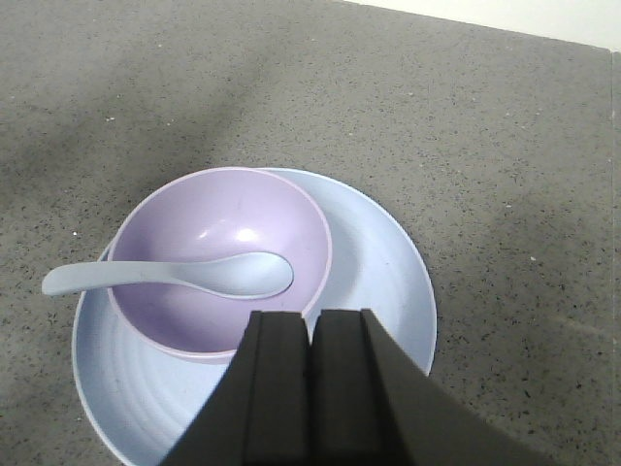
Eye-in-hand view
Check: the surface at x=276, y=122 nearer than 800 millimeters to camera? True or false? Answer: True
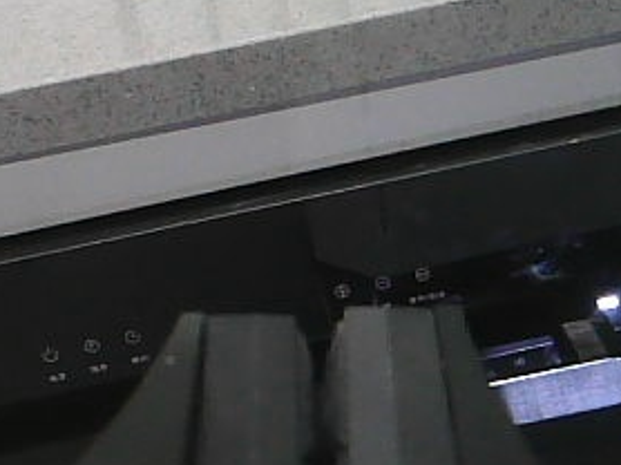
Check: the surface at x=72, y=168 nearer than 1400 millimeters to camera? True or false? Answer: True
